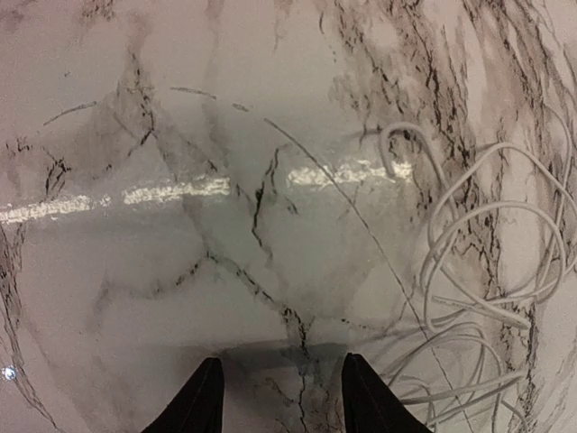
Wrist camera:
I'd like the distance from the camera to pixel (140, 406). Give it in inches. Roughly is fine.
4
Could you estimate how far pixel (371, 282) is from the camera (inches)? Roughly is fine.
4
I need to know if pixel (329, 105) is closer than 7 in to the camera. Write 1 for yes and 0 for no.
1
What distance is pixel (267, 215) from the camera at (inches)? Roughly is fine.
4
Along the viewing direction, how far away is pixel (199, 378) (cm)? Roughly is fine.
8
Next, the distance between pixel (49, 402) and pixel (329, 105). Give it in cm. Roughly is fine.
16
